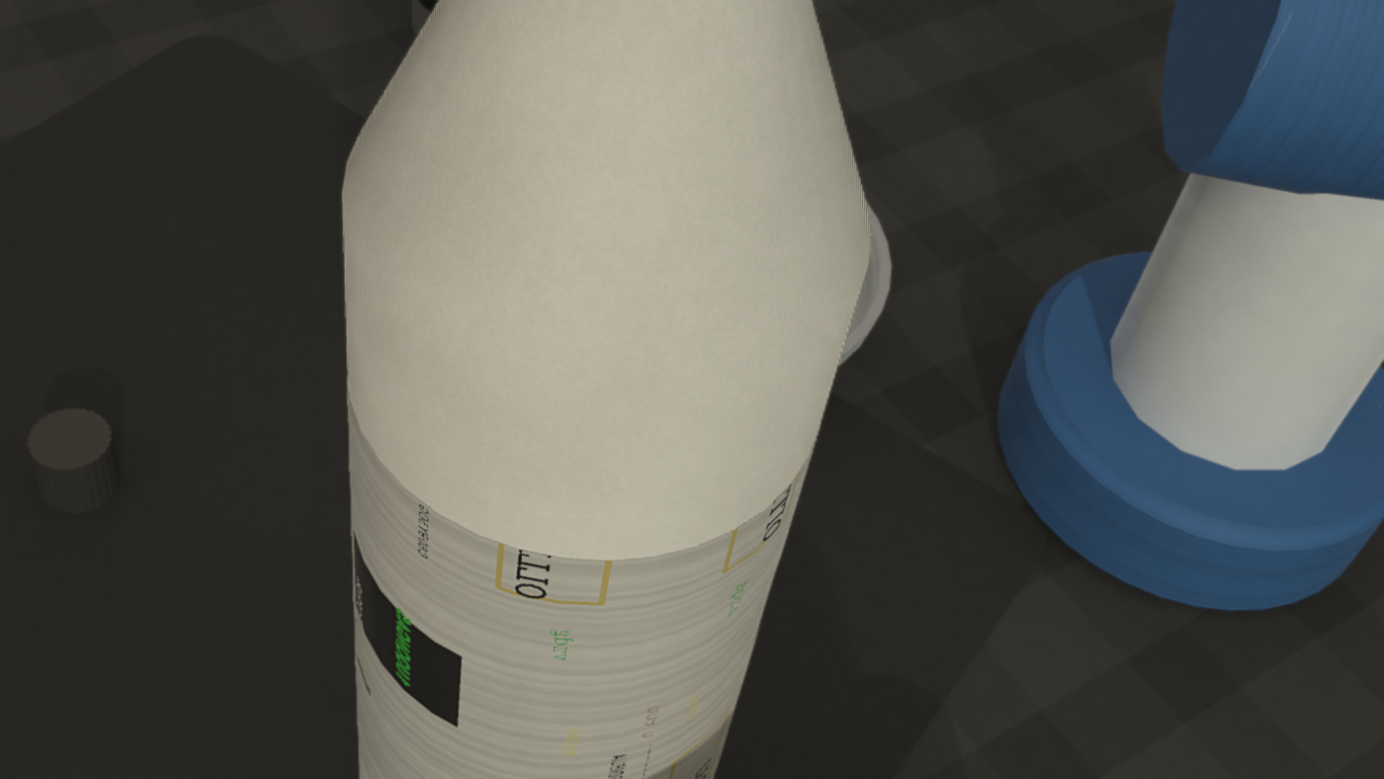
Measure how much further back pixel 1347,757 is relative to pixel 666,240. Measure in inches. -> Estimated 8.3 inches.
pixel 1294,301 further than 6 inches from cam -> yes
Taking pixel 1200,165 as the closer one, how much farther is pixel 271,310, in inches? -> 4.2 inches.
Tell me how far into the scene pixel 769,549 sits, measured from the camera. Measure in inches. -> 10.4 inches, roughly.
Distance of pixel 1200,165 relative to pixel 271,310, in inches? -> Around 10.0 inches.
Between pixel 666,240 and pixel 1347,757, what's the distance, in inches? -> The distance is about 11.5 inches.
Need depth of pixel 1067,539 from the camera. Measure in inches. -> Somewhere near 17.3 inches.
